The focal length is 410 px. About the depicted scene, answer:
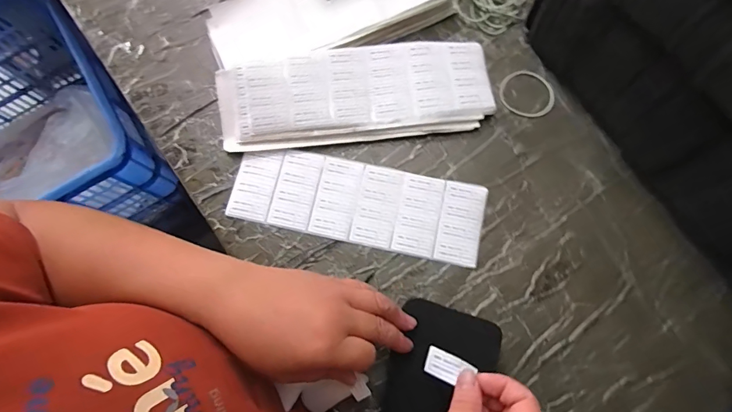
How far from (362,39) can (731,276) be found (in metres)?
0.43

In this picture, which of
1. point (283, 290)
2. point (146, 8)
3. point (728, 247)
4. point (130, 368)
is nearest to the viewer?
point (130, 368)

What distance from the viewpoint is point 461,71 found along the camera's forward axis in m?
0.43

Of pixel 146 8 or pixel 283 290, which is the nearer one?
pixel 283 290

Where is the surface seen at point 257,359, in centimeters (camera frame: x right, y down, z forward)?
(-7.5, 10.6, 28.2)

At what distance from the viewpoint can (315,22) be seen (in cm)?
44.3

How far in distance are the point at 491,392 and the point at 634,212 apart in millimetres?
251

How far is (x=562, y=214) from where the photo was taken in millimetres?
413

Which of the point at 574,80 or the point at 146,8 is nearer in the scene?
the point at 574,80

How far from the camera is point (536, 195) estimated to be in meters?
0.42

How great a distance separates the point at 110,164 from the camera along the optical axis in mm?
628

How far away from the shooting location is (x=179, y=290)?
302 millimetres

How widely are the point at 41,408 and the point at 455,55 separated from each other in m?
0.44

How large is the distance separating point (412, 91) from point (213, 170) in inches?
8.85

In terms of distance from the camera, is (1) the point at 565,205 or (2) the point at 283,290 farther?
(1) the point at 565,205

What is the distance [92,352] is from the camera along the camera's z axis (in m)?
0.23

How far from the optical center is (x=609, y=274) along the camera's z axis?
0.40 meters

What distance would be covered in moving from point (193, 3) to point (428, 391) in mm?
490

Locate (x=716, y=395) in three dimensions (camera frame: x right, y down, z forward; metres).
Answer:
(0.308, 0.167, 0.360)

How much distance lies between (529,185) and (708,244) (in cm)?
16.4

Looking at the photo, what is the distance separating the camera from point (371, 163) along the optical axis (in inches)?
16.92

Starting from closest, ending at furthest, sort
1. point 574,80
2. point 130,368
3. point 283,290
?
1. point 130,368
2. point 283,290
3. point 574,80

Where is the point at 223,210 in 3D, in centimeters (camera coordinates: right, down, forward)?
(-14.6, 0.4, 41.9)
